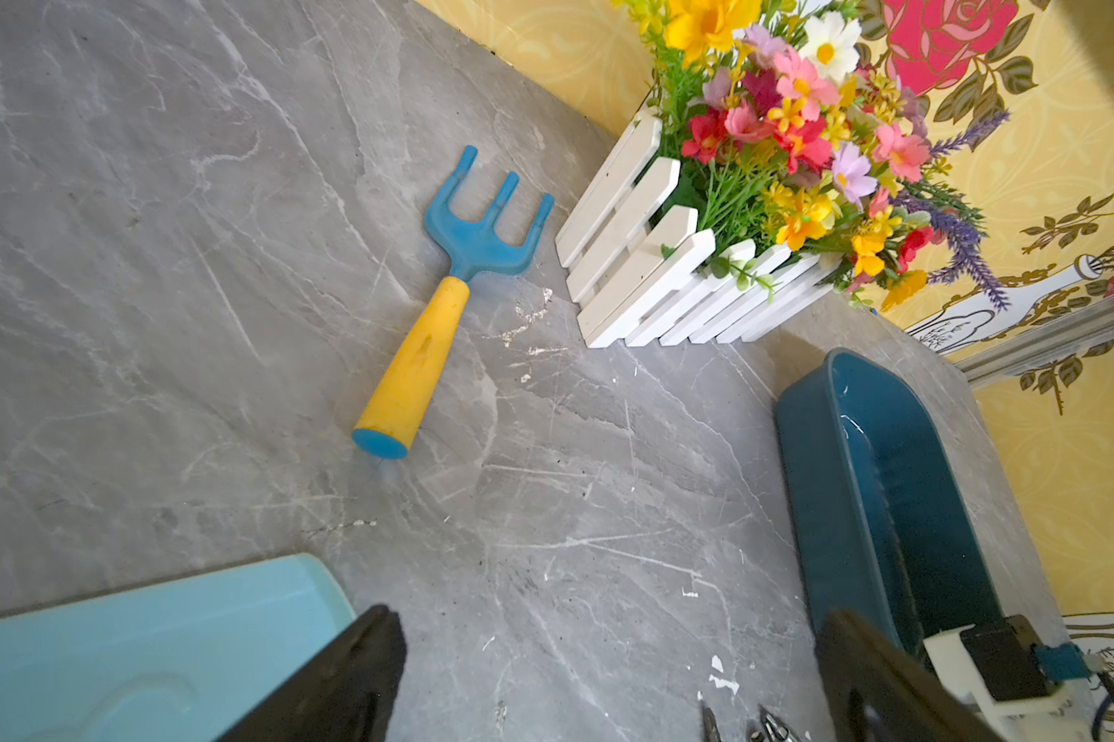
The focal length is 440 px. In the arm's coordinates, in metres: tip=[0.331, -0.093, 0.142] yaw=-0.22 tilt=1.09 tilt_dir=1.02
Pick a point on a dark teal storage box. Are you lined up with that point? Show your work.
Dark teal storage box: pixel (887, 543)
Where the gripper would land if lowered straight down: (442, 644)
Offset right in the picture ≈ 0.390 m
Offset up in the picture ≈ 0.077 m
Picture right, in the arm's axes = (cos(yaw), sin(yaw)) = (cos(-0.22), sin(-0.22)) = (0.976, -0.218)
Picture up, in the arm's axes = (-sin(yaw), cos(yaw)) = (0.218, 0.976)
Move = offset right × picture right + offset up × picture up = 0.390 × (0.976, -0.218) + 0.077 × (0.218, 0.976) = (0.397, -0.010) m
New position = tip + move = (0.331, -0.093) + (0.397, -0.010) = (0.728, -0.103) m
Length of the move = √(0.397² + (-0.010)²) = 0.397 m
Lined up (within 0.02 m)? 0.397 ≥ 0.02, so no
